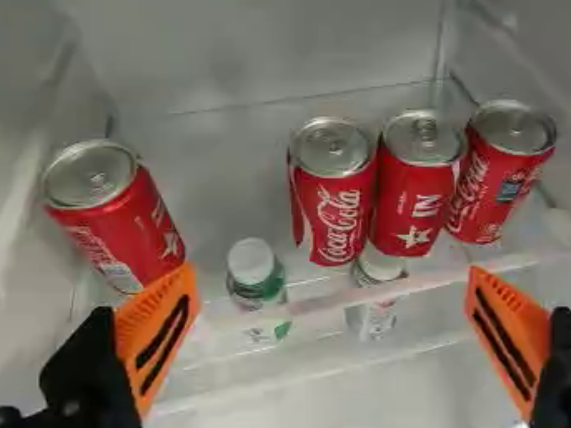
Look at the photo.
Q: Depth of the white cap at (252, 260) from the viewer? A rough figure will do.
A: 14 in
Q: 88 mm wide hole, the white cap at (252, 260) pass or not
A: yep
